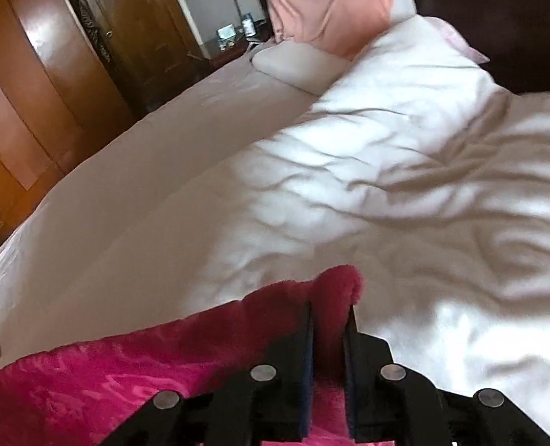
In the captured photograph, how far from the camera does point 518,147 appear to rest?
0.301 meters

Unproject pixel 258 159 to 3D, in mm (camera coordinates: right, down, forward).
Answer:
(-28, -104, 510)

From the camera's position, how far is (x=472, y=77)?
405mm

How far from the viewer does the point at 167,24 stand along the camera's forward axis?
8.432 feet

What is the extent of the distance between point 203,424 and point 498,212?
1.125 ft

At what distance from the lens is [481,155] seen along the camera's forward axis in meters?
0.358

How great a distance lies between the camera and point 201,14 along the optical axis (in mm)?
2184

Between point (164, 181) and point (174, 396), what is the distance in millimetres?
801

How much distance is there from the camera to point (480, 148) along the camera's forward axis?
36.7 cm

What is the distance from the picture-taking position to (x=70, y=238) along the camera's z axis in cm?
87.8

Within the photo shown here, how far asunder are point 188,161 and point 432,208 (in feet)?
2.112

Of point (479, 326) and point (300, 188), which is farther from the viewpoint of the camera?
point (300, 188)

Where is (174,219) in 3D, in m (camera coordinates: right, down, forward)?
(-0.168, -0.007, 0.510)

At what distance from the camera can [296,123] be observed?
1.731 ft

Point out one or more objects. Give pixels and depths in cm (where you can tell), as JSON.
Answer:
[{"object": "white pillow", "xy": [293, 65], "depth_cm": 85.0}, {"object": "rumpled duvet", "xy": [456, 216], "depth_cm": 32.2}, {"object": "pants", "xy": [98, 374]}, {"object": "salmon-pink pillow", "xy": [334, 0], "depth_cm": 69.9}]

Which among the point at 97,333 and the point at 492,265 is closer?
the point at 492,265

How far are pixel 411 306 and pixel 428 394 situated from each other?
22.7cm

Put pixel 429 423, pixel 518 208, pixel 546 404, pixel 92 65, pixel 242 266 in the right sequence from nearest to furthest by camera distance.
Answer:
pixel 429 423
pixel 546 404
pixel 518 208
pixel 242 266
pixel 92 65
